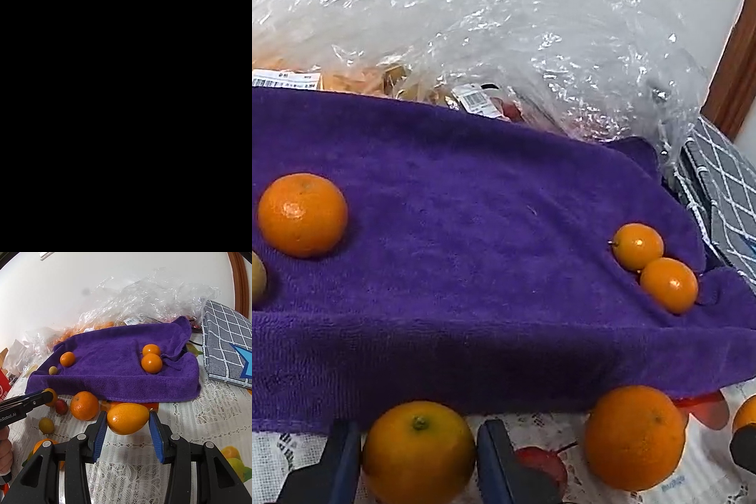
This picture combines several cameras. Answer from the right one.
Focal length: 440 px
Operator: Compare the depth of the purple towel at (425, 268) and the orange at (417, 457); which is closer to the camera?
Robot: the orange
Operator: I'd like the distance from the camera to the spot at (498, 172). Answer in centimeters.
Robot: approximately 31.7 centimeters
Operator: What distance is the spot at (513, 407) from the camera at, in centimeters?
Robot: approximately 15.7 centimeters
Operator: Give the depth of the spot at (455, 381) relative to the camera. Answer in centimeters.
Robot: approximately 13.9 centimeters
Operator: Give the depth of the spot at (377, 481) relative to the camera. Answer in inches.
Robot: approximately 4.0 inches
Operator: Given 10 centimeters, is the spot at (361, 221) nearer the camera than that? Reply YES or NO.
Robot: NO
